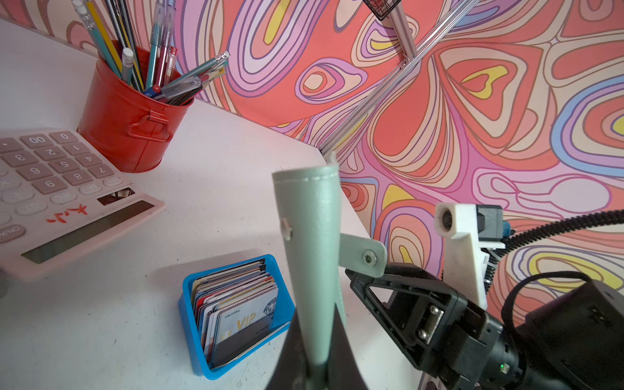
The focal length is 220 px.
is pixel (117, 349) further away than 31 centimetres from cam
a. No
b. Yes
=> a
is pixel (429, 303) further away than 9 centimetres from cam
a. Yes
b. No
=> a
is pixel (356, 33) further away than 100 centimetres from cam
a. Yes
b. No
=> b
is pixel (461, 364) further away than 30 centimetres from cam
a. No
b. Yes
=> a
is pixel (409, 319) further away than 10 centimetres from cam
a. No
b. Yes
=> b
is pixel (492, 56) further away than 200 centimetres from cam
a. Yes
b. No
=> b
How far into the scene is pixel (413, 87), counting from the camera?
a. 133.2 centimetres
b. 25.4 centimetres
c. 76.7 centimetres
d. 44.1 centimetres
=> c
